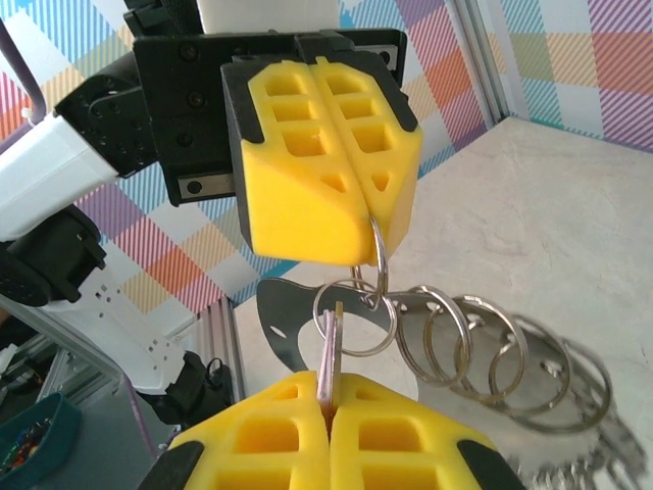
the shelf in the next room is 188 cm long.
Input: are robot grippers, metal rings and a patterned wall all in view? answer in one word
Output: yes
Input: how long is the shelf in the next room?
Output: the shelf is 188 cm long.
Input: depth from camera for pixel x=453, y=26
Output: 77.6 centimeters.
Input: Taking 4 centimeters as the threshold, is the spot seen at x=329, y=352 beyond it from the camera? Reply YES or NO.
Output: YES.
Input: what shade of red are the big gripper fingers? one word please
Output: yellow
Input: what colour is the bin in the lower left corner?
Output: the bin is teal.
